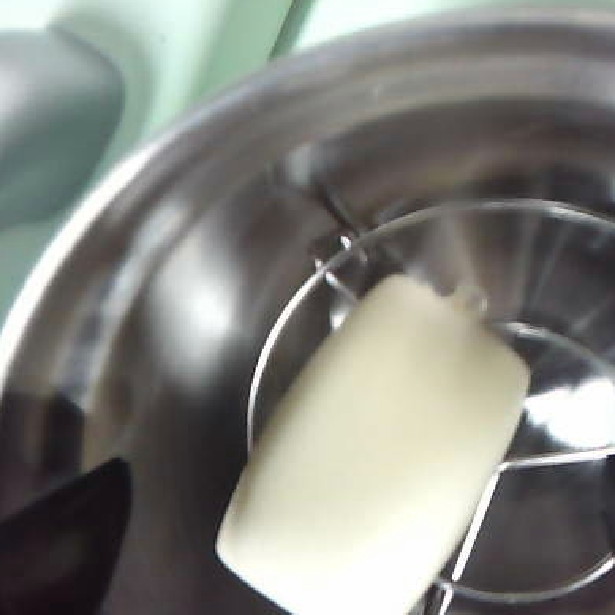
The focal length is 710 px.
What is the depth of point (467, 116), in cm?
11.3
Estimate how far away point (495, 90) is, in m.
0.106
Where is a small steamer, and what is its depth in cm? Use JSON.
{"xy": [511, 65], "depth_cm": 10.1}
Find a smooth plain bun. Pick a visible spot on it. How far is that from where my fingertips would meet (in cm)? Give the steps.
Where the fingertips would meet: at (370, 480), depth ≈ 12.3 cm
Smooth plain bun: at (375, 454), depth ≈ 11.2 cm
Forward = object depth − fingertip depth = 11.2 − 12.3 = -1.1 cm
Right of the fingertips ≈ 0.1 cm
Down from the fingertips ≈ -0.7 cm
Straight-line distance = √(forward² + right² + down²) = √((-1.1)² + 0.1² + (-0.7)²) = 1.3 cm
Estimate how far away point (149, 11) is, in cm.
14.7
